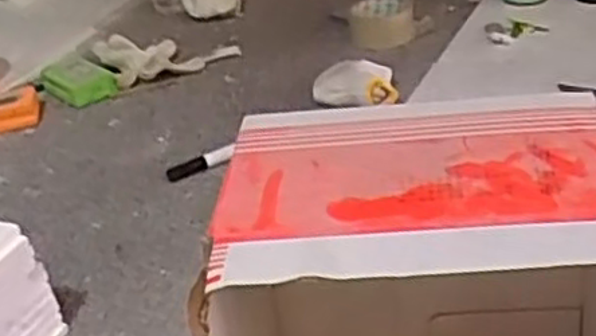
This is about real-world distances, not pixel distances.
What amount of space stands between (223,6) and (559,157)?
3.229 ft

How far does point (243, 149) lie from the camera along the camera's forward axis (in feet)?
1.418

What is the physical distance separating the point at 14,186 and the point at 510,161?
0.708 m

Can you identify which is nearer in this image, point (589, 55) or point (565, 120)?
point (565, 120)

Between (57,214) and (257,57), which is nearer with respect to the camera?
(57,214)

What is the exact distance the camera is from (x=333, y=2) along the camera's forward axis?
4.181ft

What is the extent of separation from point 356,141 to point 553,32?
0.763 m

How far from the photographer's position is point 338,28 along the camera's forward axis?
3.947 feet

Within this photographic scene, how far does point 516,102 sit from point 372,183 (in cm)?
9.6

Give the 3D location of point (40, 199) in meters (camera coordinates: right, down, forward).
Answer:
(-0.271, 0.033, 0.916)

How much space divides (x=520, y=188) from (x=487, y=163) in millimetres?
25

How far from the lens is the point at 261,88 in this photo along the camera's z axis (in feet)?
3.688

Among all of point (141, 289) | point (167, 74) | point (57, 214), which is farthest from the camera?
point (167, 74)

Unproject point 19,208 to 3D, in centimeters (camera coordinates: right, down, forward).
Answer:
(-29.2, 4.2, 90.9)

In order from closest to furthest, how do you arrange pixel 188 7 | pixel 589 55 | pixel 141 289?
pixel 141 289 → pixel 589 55 → pixel 188 7

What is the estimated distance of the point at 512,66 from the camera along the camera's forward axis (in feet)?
3.426

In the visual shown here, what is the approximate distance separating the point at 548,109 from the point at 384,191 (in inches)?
4.10

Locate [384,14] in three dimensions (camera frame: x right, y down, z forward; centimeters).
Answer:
(11.8, -21.0, 114.8)

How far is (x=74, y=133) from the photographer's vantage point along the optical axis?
1.052m

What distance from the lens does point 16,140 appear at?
1049 mm

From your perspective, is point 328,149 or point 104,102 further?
point 104,102

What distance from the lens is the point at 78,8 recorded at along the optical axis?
146.5 centimetres

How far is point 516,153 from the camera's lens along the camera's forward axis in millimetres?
388
